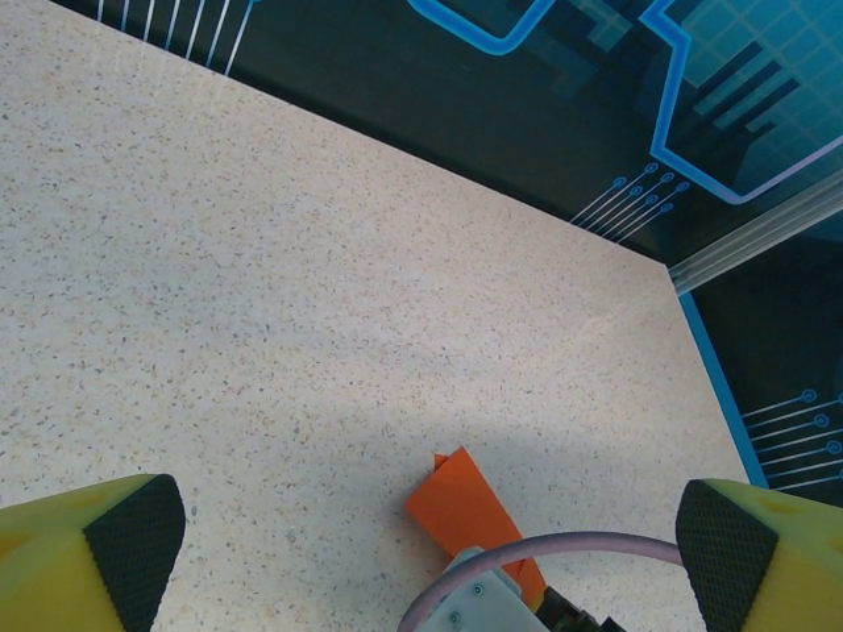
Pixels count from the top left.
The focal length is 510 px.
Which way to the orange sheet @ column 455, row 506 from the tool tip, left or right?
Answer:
right
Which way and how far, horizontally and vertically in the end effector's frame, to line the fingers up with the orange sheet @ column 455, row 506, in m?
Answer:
right: 0.021 and down: 0.249
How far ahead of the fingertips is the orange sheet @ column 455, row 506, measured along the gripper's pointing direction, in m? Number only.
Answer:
0.229
